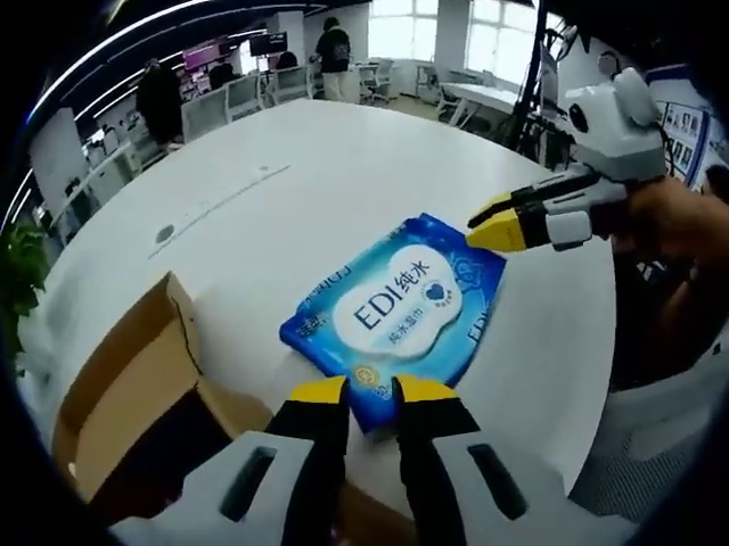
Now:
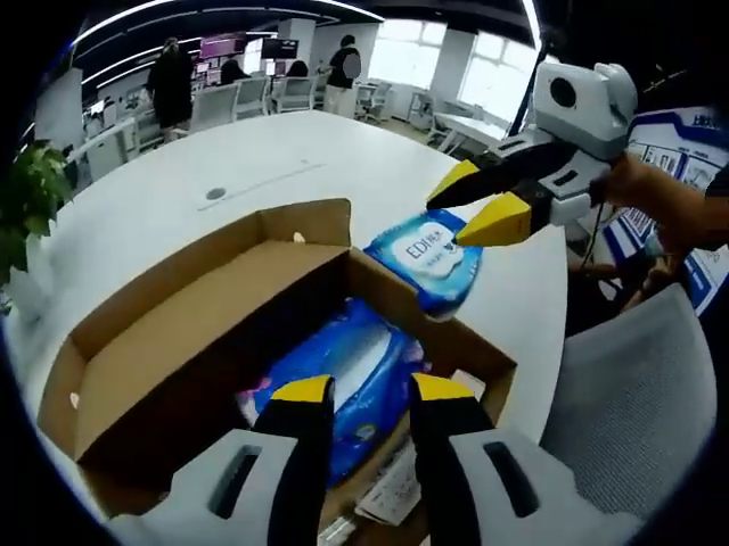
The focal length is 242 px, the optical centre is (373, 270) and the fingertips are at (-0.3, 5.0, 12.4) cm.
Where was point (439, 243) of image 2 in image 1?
[418, 289]
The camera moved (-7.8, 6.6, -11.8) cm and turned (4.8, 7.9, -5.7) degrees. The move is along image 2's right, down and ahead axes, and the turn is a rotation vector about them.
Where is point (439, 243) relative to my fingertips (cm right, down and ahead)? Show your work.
Match in image 1: (418, 289)
Lens distortion: small
Without the rotation = (418, 289) rotated by (-4.8, -7.9, 5.7) degrees = (381, 312)
Disparity in y = 312 - 243 = 69 px
Pixels from centre = 312 - 270 = 42 px
Depth = (focal length * move down - pixels from centre * move ahead) / disparity = (242 * 6.6 - 42 * (-11.8)) / 69 = (1597.2 - (-495.6)) / 69 = 2092.8 / 69 = 30.3 cm
Right of the camera ≈ 8.6 cm
Down from the camera ≈ -3.5 cm
Offset = (right, down, depth) - fingertips = (8.6, -3.5, 30.3) - (-0.3, 5.0, 12.4) = (8.9, -8.5, 17.9) cm
If I closed now, would that point be between the fingertips? no
